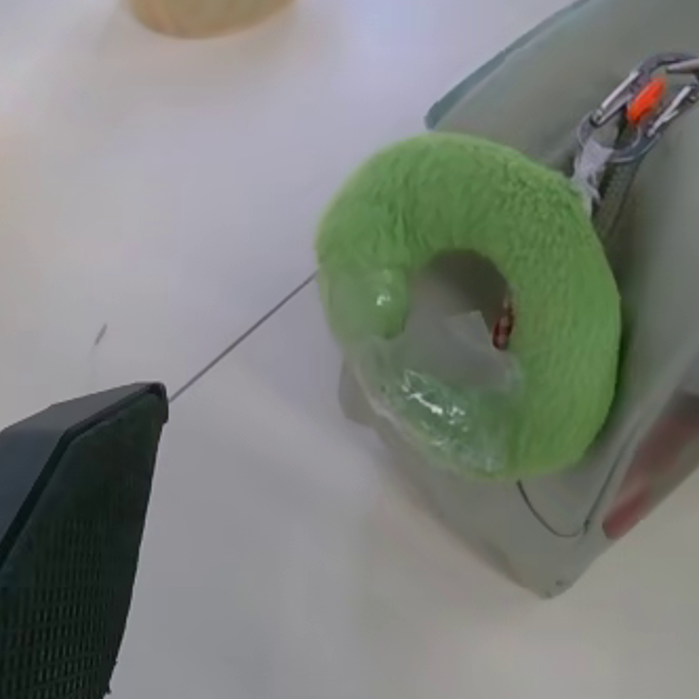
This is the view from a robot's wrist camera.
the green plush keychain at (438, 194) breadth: 56 millimeters
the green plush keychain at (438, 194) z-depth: 164 millimeters
